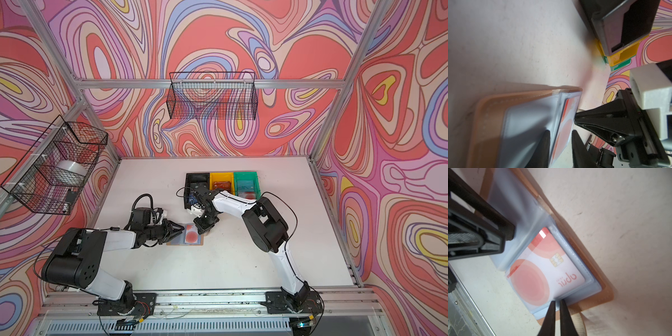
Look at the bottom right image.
Move the jaws to point at the pale card at (545,270): how far each way in centimetres? Use a full sentence. Answer: Aligning the claw with the pale card at (545,270) in the gripper's frame takes 1.1 cm to the left and 3.2 cm up.
How far must the end effector move forward until its tips are level with the pale card at (545,270) in centimetres? Use a full sentence. Answer: Projected onto the approach axis, the distance from the fingertips to the pale card at (545,270) comes to 1.2 cm.
